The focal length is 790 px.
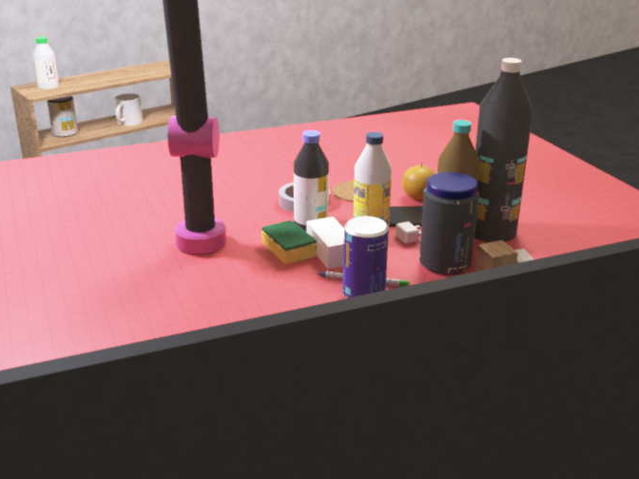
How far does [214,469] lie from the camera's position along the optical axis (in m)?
0.773

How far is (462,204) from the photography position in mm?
1229

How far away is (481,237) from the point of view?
1396 mm

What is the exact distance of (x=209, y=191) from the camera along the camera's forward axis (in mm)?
1322

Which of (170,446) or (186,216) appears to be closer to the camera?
(170,446)

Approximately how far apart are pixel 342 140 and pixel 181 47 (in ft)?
2.372

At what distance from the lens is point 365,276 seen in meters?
1.179

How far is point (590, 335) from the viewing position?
89.9cm

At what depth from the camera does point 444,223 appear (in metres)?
1.245

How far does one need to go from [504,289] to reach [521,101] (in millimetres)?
566

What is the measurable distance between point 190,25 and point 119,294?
1.387 feet

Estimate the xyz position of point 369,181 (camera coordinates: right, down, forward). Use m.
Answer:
(0.084, -0.098, 1.329)

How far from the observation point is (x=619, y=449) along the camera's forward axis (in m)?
1.015

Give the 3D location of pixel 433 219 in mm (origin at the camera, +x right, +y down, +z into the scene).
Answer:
(179, -32, 1253)

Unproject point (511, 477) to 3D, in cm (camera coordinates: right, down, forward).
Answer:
(23.0, 28.6, 95.6)

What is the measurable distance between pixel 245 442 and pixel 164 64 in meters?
1.929

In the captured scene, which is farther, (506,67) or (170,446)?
(506,67)

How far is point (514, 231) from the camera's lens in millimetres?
1400

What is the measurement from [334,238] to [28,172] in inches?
29.14

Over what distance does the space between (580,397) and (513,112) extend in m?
0.523
